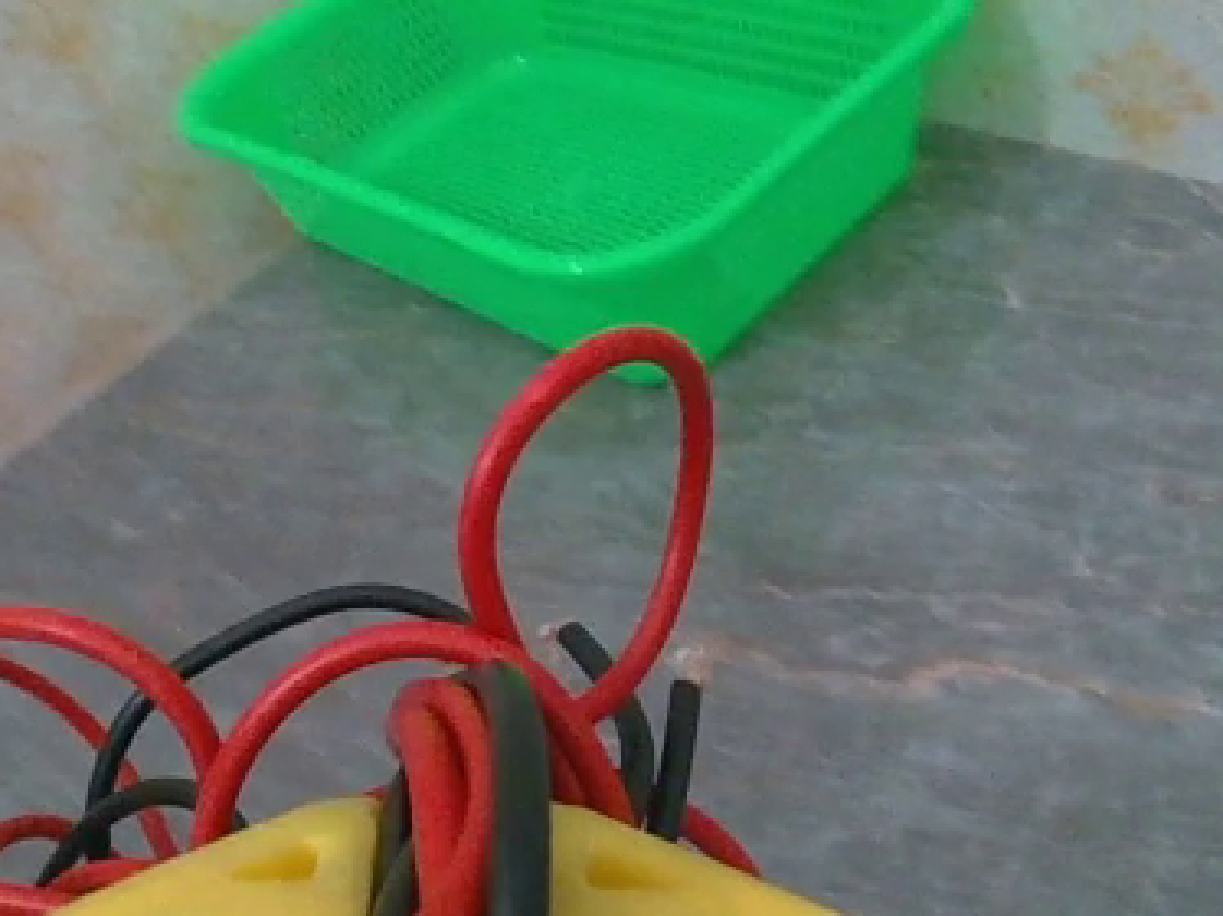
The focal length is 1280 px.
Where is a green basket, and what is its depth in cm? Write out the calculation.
Pixel: (570, 112)
Edges: (192, 90), (912, 149)
Size in the image = √((912 − 192)² + (149 − 90)²) = 722 px
Physical size ≈ 38.0 cm
Depth = focal length × physical size / size in the image = 1280 × 38.0 / 722 = 67.4 cm
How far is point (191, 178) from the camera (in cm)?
77.6
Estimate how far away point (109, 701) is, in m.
0.52
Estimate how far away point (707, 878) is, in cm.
7.9
